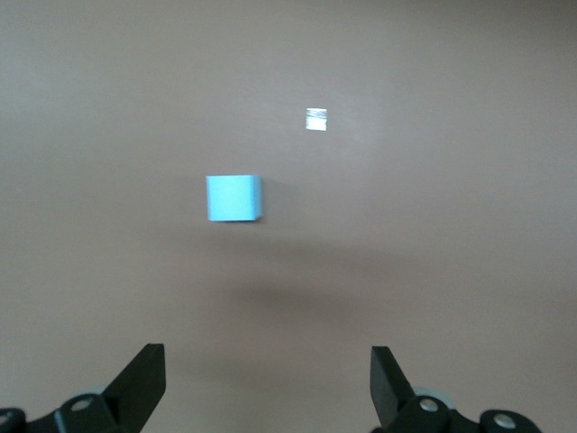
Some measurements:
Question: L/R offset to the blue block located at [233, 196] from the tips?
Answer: left by 2.7 inches

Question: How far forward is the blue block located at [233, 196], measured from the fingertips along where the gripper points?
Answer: 12.1 inches

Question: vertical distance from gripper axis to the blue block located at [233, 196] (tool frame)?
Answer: up by 2.7 inches

